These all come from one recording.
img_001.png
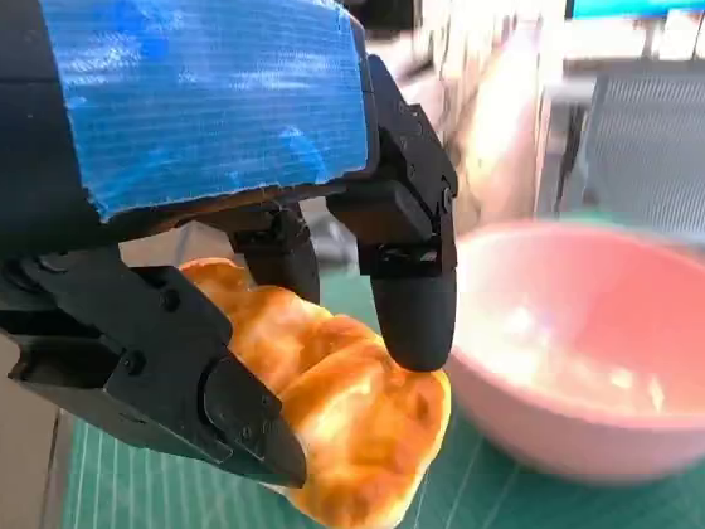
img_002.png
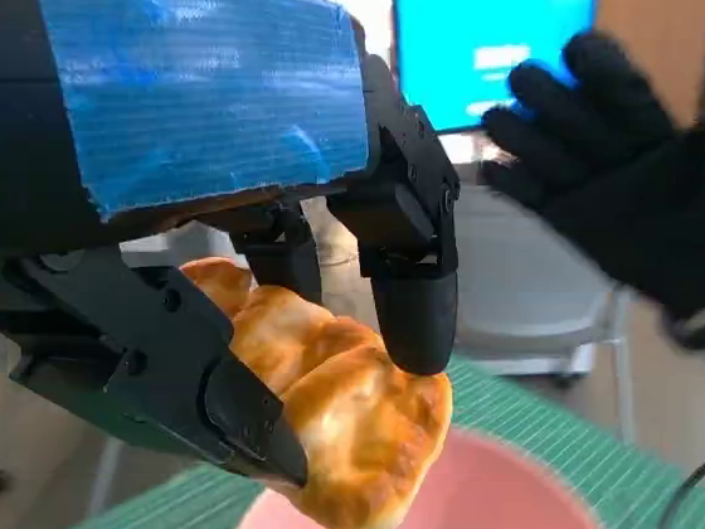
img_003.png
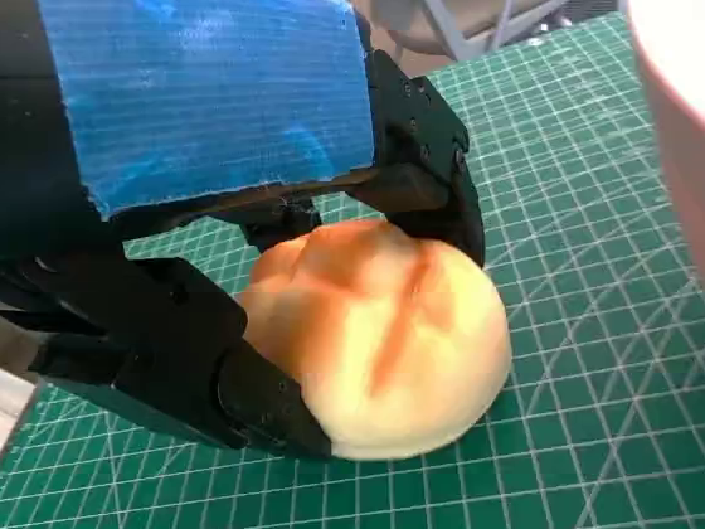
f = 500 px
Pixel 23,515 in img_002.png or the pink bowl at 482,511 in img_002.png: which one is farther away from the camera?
pixel 23,515 in img_002.png

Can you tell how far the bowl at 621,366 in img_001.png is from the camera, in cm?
34.1

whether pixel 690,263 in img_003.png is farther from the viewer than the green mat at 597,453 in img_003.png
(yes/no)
Yes.

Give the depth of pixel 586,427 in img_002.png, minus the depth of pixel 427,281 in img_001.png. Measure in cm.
33.3

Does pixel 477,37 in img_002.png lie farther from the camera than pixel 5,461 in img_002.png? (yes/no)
No.

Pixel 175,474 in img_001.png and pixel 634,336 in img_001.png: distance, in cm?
31.9

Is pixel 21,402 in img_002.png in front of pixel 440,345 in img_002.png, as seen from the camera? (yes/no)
No.

